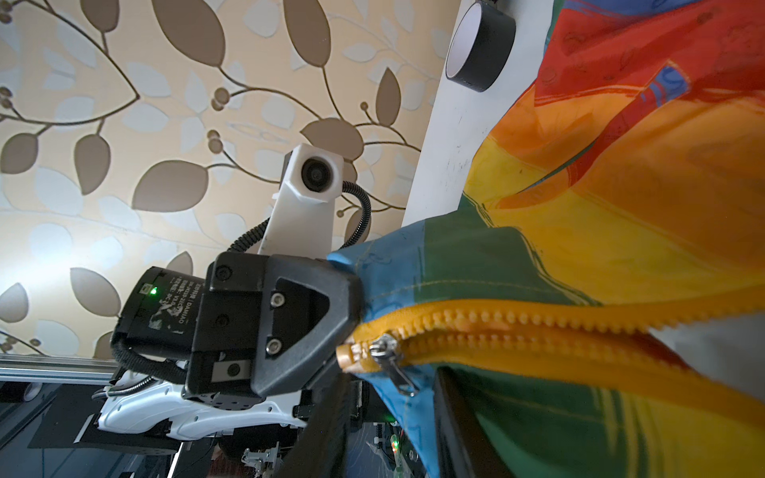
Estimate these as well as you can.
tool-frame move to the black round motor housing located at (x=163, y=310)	Left 16.7cm, then down 5.0cm, then forward 9.3cm.
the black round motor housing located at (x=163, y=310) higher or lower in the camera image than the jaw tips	Higher.
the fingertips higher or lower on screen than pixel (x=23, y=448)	Higher.
